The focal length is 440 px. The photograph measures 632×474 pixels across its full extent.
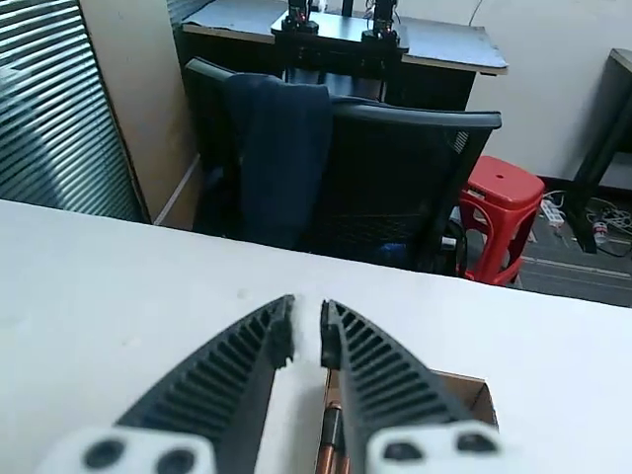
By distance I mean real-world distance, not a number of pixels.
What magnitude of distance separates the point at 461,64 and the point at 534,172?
1.05 m

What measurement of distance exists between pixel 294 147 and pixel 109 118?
0.80m

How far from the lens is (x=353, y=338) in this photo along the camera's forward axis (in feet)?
0.37

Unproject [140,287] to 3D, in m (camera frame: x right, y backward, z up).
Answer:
(-0.222, -0.538, -0.061)

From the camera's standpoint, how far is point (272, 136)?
0.61 m

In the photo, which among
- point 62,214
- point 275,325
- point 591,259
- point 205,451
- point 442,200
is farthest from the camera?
point 591,259

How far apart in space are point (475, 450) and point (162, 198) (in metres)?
1.60

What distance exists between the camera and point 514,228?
1511 mm

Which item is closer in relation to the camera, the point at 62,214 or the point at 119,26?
the point at 62,214

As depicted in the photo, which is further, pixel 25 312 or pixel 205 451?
pixel 25 312

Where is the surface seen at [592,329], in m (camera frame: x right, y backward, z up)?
(0.339, -0.569, -0.117)

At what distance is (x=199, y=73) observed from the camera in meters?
0.63

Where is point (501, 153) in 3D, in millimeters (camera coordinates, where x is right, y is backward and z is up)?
(893, -2271, 427)

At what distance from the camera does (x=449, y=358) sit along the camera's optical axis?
505 mm

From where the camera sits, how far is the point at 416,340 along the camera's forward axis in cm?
52.0

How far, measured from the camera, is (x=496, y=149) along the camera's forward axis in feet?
7.42

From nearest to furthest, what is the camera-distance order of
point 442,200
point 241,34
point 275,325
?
point 275,325 → point 442,200 → point 241,34

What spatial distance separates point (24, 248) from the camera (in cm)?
57.0

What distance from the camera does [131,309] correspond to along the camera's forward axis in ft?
1.68

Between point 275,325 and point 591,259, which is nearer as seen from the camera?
point 275,325

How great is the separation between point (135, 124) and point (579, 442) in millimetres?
1325

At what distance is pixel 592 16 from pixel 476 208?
43.29 inches
